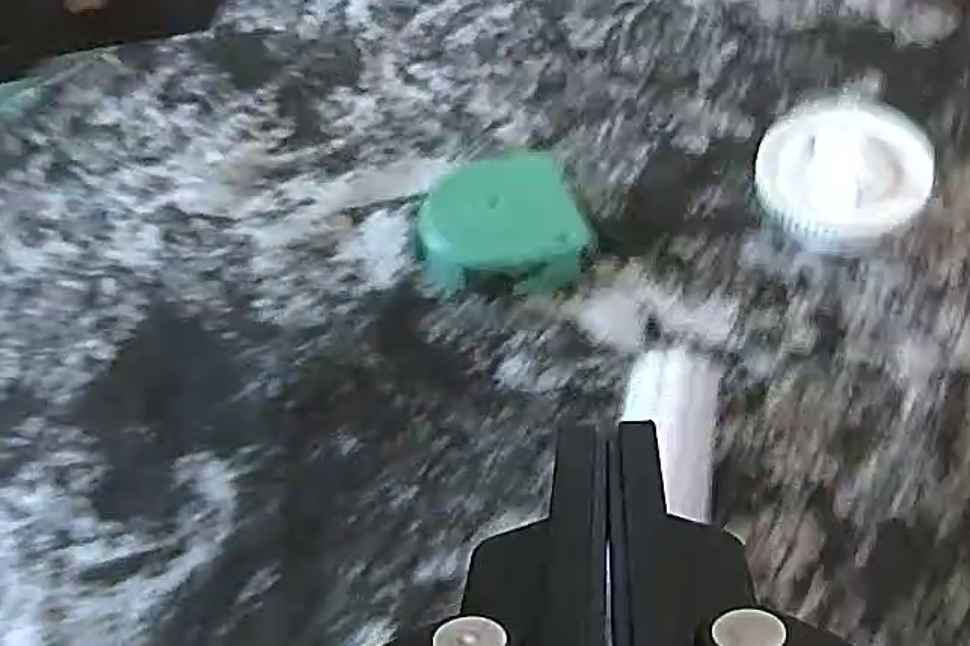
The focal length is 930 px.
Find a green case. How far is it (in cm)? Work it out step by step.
Location: (506, 225)
Endpoints: (410, 223), (591, 221)
Size in the image = sqrt((591 - 410)^2 + (223 - 221)^2) = 181 px
Actual size ≈ 6.5 cm
Distance = focal length * actual size / size in the image = 930 * 6.5 / 181 = 33.4 cm
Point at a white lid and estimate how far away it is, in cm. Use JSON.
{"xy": [845, 168], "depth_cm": 31.9}
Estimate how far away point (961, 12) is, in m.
0.415
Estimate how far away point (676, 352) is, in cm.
29.8
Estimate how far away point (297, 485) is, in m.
0.274
